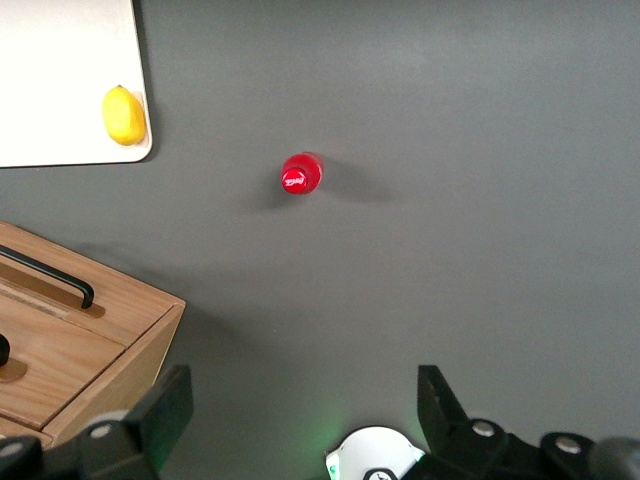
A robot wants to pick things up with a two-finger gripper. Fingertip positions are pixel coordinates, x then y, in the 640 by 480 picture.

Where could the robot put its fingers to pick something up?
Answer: [[129, 147], [132, 85]]

